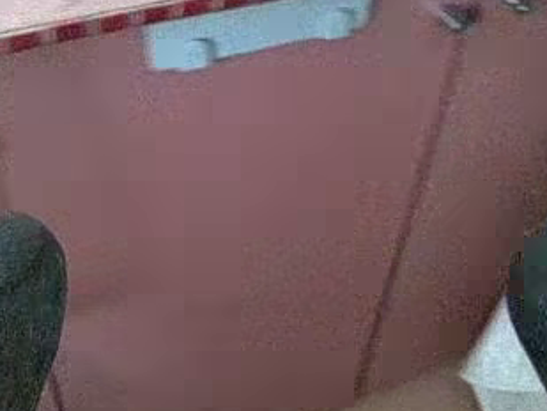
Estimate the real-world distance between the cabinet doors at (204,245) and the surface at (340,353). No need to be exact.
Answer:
33 centimetres
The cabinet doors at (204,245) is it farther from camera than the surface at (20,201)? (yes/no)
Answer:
yes
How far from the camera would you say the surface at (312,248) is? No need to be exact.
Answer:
It's 63 centimetres away.
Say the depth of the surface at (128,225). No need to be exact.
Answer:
About 49 centimetres.
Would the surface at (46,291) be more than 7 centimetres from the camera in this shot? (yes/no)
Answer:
yes
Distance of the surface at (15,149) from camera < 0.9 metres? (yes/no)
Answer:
yes
